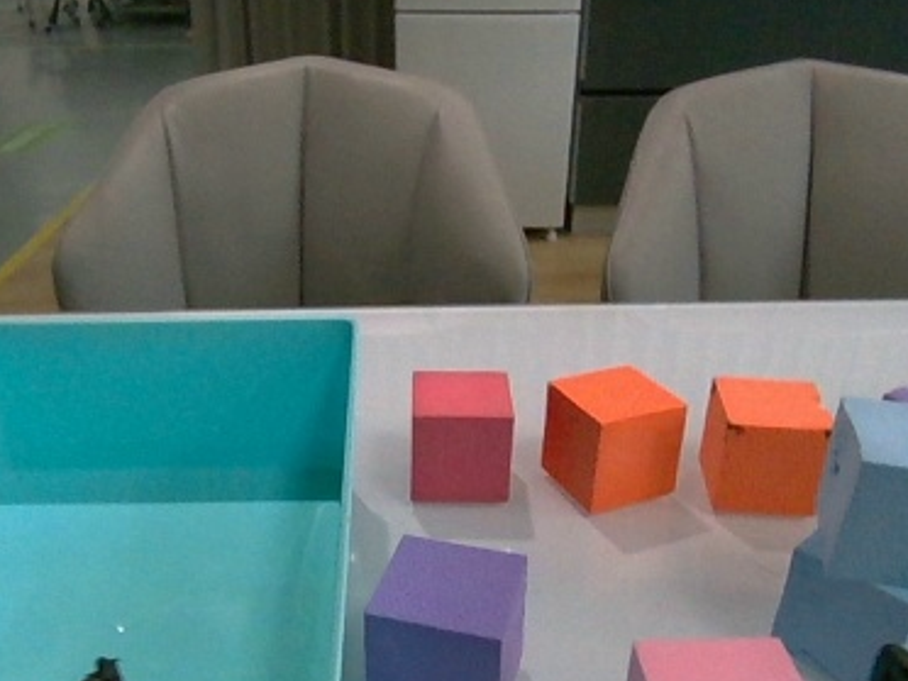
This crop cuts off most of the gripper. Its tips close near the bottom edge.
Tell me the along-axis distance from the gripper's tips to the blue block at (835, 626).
About 264 mm.

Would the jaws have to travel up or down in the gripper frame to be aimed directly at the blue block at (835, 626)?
Down.

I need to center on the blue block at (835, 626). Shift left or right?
Right.

